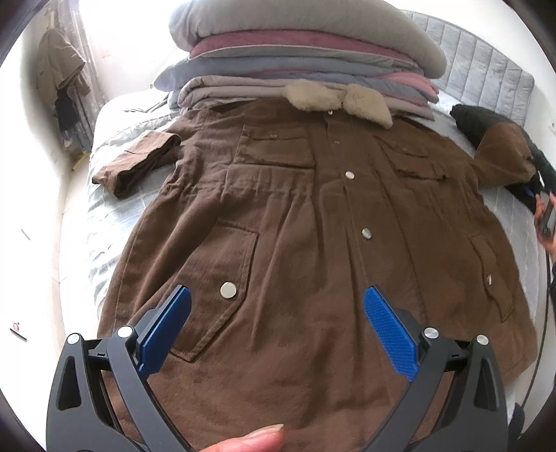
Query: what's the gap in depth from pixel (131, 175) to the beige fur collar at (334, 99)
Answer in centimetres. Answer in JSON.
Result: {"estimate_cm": 12.1}
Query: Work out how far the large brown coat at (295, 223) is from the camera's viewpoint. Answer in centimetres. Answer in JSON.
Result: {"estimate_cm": 24.2}
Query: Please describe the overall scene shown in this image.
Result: A large brown coat with a fluffy beige collar is spread out with its front facing up. Behind it is a stack of folded textiles in grey, blue and dark red tones. Black gripper parts with blue tips appear in the foreground, and a hand is partly visible at the right edge.
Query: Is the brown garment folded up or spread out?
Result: The brown garment is spread out.
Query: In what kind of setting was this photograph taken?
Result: On a bed, indoors
